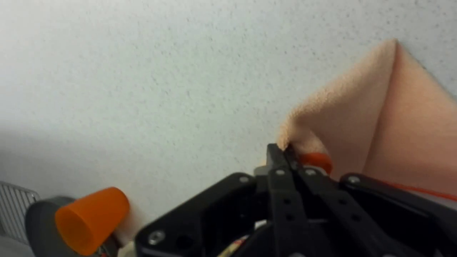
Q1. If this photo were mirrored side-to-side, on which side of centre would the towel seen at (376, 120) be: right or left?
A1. Left.

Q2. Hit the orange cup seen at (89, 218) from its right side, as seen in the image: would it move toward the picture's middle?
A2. No.

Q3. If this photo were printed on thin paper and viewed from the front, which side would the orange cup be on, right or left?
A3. Left.

